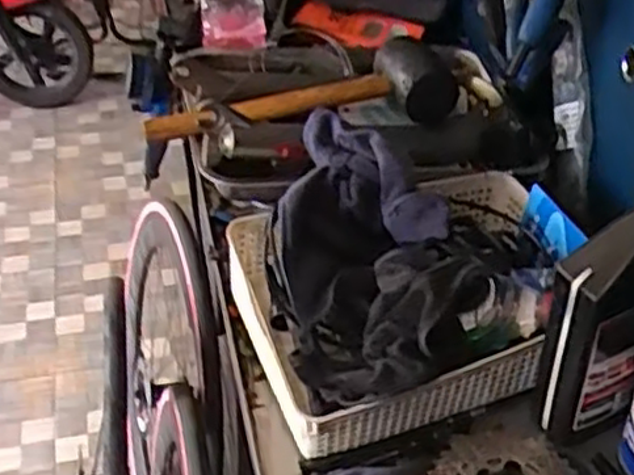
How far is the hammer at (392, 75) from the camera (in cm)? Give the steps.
Edges: (145, 122), (456, 103)
Physical size parallel to the image plane: about 33.8 cm
Size in pixels = sqrt((456 - 145)^2 + (122 - 103)^2) = 312 px
Focal length: about 850 px
Depth = focal length * physical size / size in pixels = 850 * 33.8 / 312 = 92.1 cm
